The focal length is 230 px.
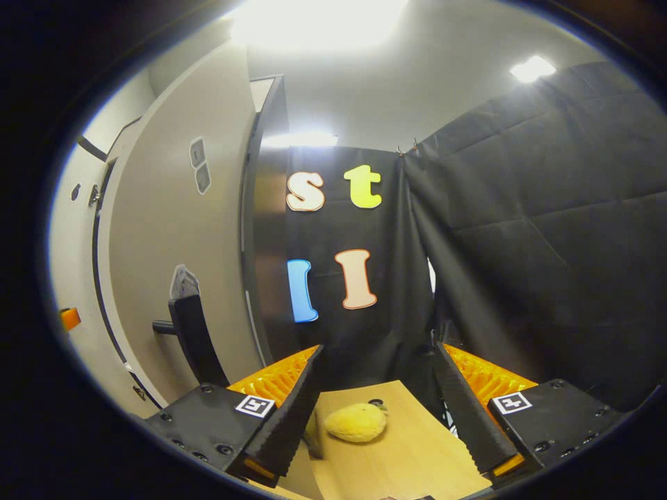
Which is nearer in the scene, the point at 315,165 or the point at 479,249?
the point at 479,249

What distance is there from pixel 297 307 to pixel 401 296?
0.53 meters

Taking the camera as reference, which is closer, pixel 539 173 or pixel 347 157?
pixel 539 173

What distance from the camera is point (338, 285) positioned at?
101.5 centimetres

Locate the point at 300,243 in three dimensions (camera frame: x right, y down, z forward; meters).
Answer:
(-0.150, -0.034, 0.991)

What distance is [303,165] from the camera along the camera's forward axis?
42.96 inches

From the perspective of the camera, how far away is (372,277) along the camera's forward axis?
1085 millimetres

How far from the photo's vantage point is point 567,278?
1.052 feet

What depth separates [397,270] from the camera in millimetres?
1094

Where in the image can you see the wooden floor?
[392, 452]

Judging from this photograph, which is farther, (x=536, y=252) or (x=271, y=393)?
(x=536, y=252)

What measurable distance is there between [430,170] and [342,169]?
1.588 ft

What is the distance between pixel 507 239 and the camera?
0.53m

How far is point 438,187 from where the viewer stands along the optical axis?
2.964ft

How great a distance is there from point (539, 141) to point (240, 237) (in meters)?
0.83

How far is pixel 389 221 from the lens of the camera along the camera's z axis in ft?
3.82

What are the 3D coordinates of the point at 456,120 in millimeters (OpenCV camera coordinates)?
(531, -708, 752)

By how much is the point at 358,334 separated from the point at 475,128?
1190 millimetres
